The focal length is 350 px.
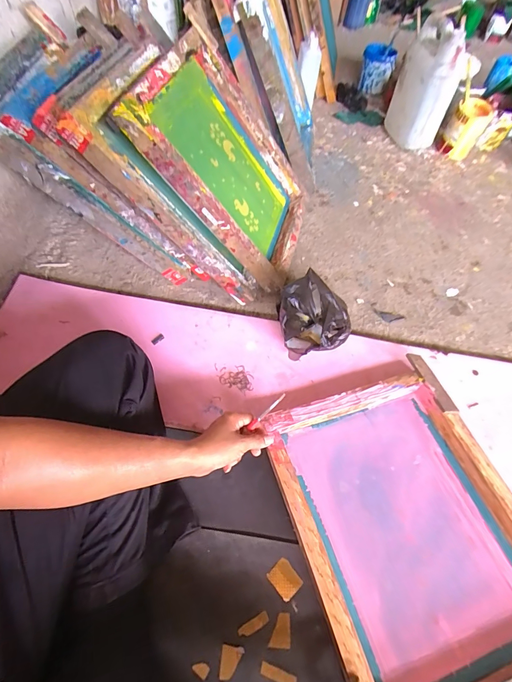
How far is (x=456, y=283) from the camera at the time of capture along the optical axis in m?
0.881

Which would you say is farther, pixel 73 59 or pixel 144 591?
pixel 73 59

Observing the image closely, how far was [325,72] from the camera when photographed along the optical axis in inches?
46.35

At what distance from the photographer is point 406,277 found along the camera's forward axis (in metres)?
0.880

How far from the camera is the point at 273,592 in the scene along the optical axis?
0.522 m

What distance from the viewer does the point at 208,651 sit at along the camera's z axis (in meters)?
0.482

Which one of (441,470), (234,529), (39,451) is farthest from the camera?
(441,470)

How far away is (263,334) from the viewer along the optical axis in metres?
0.749

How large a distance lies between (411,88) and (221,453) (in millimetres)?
1181

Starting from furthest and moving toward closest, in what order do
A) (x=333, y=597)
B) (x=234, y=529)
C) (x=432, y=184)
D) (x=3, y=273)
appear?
(x=432, y=184) > (x=3, y=273) > (x=234, y=529) > (x=333, y=597)

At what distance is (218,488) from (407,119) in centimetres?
118.6

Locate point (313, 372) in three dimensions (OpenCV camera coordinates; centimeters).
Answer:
(11.7, 6.3, 72.1)

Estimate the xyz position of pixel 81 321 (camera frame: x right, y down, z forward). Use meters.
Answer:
(-0.362, -0.041, 0.734)

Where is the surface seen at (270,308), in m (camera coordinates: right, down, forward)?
(0.034, -0.074, 0.818)

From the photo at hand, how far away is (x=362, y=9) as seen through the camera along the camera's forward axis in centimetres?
151.1

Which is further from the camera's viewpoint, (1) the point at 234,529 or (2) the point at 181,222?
(2) the point at 181,222

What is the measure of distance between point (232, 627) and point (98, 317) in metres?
0.595

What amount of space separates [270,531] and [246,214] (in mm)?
649

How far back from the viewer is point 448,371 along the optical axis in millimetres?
727

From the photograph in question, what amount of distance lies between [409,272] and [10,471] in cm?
88.1

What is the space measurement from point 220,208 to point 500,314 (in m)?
0.694

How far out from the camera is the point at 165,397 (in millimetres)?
663

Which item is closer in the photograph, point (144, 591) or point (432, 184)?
point (144, 591)
